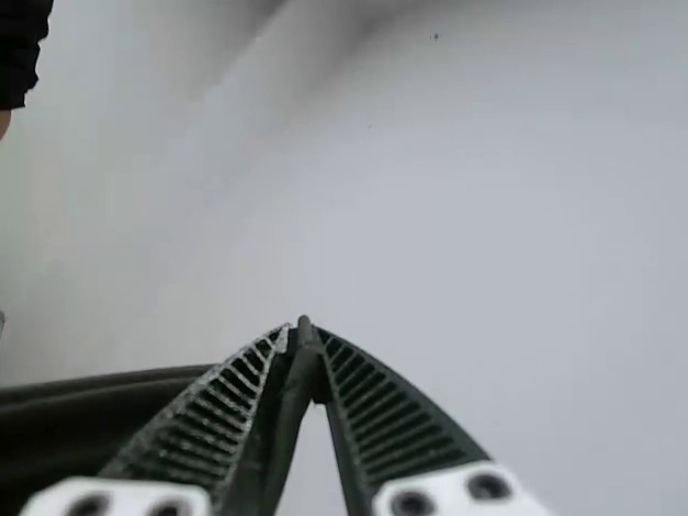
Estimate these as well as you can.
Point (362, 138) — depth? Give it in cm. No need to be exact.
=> 100 cm or so.
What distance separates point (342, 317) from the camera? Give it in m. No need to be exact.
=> That's 0.78 m.
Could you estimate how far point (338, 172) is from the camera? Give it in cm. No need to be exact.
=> I'd estimate 100 cm.
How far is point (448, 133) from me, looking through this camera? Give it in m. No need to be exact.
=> Depth: 0.82 m.
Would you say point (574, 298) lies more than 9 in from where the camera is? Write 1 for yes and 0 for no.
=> 1
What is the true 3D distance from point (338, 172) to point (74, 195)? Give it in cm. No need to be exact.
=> I get 75 cm.
